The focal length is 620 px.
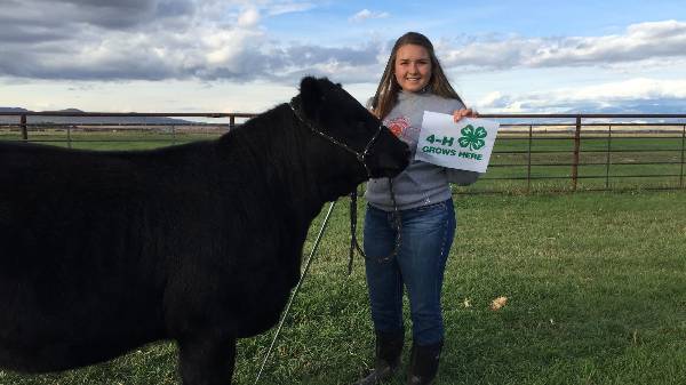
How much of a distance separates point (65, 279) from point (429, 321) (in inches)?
93.4

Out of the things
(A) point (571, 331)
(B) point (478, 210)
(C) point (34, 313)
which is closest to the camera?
(C) point (34, 313)

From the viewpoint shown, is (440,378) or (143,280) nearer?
(143,280)

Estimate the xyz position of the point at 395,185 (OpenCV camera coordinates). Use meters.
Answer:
(0.34, -0.05, 4.07)

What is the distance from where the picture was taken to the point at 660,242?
343 inches

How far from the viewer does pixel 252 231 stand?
3.28m

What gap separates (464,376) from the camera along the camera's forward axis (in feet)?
14.9

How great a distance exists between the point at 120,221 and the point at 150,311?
1.53 feet

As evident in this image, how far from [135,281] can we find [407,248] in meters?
1.83

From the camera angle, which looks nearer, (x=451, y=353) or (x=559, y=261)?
(x=451, y=353)

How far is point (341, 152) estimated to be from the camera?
3580 millimetres

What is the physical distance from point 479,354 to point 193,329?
2648 mm

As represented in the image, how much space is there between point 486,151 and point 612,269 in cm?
419

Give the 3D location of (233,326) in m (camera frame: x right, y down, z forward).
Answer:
(-0.56, 0.69, 3.18)

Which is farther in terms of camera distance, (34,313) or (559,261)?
(559,261)

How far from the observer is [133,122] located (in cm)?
1341

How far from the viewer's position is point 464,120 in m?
4.02

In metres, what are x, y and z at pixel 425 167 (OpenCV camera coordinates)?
(0.55, -0.17, 4.09)

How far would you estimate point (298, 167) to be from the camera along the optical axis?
358cm

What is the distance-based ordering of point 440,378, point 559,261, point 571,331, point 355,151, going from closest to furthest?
point 355,151 < point 440,378 < point 571,331 < point 559,261

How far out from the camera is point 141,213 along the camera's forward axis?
10.0ft

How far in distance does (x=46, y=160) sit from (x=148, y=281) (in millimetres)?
784

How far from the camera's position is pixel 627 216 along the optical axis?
10891 millimetres
